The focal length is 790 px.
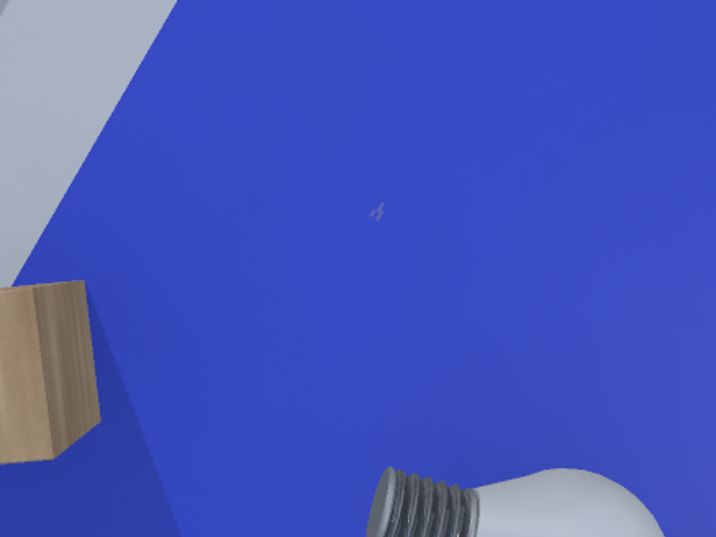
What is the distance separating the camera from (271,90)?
0.524 feet

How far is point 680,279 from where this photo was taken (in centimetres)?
16.5

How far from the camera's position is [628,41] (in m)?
0.163

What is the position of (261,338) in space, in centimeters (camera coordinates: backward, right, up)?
(-16.1, -2.0, -1.4)

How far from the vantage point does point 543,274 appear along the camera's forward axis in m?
0.163

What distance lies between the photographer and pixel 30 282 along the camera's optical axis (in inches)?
6.24

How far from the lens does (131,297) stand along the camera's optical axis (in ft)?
0.523

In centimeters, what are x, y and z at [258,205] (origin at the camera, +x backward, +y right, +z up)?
(-16.0, -2.1, 1.3)

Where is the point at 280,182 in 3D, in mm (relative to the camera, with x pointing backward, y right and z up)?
(-160, -16, 17)

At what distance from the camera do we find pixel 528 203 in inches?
6.41

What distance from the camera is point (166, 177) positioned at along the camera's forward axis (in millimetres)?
159

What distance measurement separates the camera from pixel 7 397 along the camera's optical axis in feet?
0.425
